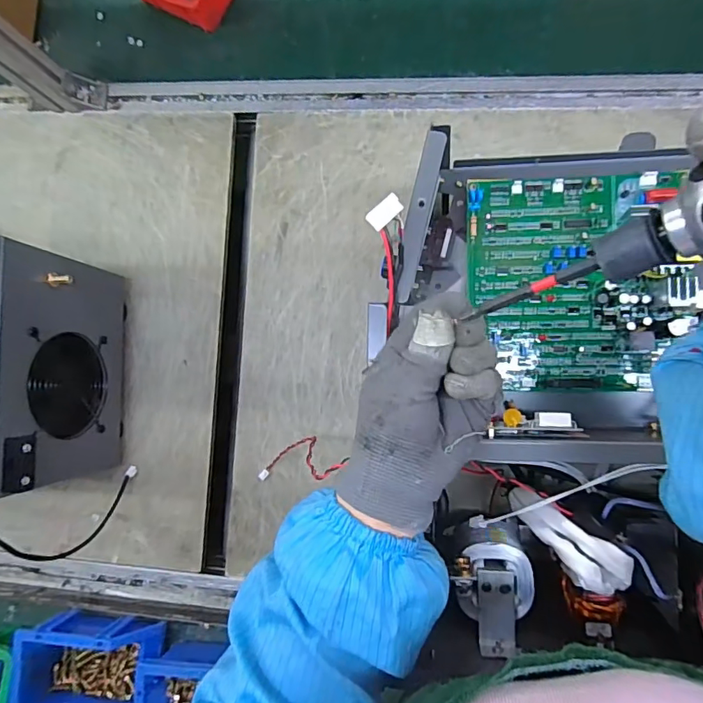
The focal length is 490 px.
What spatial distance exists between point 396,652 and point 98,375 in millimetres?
472

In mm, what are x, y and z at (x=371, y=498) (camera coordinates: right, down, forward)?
(12, 87, 290)

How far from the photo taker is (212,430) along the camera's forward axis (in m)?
0.650

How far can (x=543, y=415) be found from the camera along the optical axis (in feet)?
1.178

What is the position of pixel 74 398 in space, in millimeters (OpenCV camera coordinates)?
(-301, 52, 554)

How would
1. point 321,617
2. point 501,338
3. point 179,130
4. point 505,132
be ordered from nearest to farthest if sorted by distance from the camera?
point 321,617
point 501,338
point 505,132
point 179,130

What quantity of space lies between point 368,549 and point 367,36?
0.634 metres

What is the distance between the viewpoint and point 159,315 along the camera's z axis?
0.669m

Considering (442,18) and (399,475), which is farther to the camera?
(442,18)

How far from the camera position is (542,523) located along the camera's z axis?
0.386m

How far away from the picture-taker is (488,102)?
24.07 inches

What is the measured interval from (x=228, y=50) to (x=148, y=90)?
127 millimetres

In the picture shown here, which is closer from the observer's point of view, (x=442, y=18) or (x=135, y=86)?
(x=442, y=18)

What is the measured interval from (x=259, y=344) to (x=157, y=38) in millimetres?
454

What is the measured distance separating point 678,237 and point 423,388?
0.142 metres

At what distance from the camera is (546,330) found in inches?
16.02

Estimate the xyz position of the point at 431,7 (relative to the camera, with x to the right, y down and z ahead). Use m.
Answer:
(0.106, -0.444, 0.633)

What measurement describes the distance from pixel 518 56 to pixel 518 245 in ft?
1.148

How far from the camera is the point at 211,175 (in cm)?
66.5

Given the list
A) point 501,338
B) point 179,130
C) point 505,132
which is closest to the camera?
point 501,338

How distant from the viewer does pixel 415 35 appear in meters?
0.634

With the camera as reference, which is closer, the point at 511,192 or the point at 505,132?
the point at 511,192

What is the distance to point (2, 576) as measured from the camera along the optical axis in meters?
0.685
